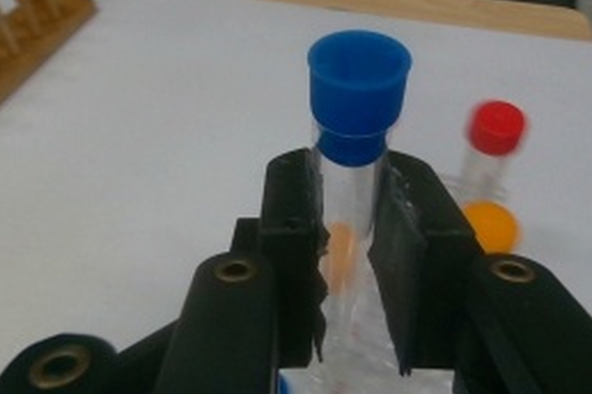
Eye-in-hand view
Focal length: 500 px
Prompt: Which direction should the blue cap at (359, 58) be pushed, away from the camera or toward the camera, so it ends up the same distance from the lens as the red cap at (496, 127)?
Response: Away from the camera.

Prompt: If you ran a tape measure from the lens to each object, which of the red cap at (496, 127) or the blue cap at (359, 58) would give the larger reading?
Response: The red cap.

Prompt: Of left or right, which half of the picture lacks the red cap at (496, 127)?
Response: Left.

